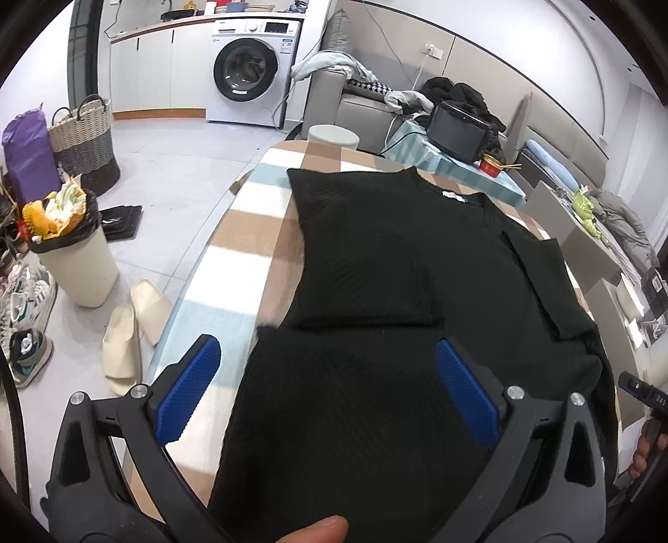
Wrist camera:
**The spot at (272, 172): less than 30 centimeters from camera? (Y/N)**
N

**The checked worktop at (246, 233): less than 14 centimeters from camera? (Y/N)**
N

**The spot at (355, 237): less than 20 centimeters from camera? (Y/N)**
N

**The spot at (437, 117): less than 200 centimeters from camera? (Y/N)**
Y

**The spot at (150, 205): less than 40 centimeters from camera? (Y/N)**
N

